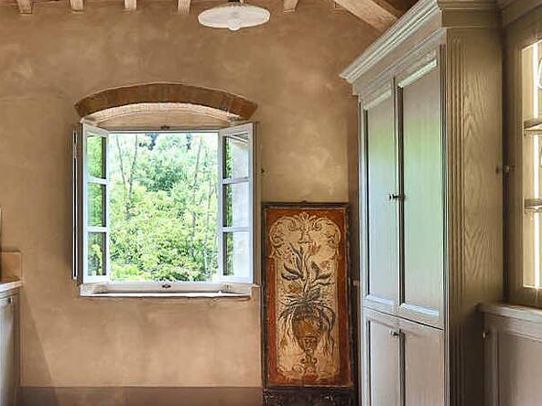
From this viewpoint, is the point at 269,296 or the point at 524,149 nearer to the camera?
the point at 524,149

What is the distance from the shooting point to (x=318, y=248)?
5.99 m

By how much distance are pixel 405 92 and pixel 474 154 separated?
67 centimetres

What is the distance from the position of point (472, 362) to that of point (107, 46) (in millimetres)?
3517

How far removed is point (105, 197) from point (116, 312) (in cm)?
80

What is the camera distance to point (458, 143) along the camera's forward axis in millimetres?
3513

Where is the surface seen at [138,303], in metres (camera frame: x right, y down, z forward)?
(-0.92, 0.69, 5.87)

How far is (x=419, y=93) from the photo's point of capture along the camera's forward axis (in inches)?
152

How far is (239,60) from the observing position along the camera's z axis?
6031 mm

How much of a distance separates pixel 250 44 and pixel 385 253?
7.36 feet

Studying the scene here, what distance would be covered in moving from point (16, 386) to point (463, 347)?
3.30 metres

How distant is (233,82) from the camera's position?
6021 millimetres

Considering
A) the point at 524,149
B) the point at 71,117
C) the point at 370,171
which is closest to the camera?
the point at 524,149

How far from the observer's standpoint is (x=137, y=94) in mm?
5867

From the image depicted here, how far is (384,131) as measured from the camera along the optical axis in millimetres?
4373

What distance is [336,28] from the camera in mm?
6162

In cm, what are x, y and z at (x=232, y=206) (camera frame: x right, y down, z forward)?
(-29, 3, 609)

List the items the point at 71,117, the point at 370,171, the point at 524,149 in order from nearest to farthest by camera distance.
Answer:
1. the point at 524,149
2. the point at 370,171
3. the point at 71,117

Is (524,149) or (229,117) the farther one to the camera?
(229,117)

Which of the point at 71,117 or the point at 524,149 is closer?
the point at 524,149

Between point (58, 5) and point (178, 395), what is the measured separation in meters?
2.81

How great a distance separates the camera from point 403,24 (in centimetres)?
389

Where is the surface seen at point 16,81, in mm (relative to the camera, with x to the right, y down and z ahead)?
(-1758, -835, 5823)
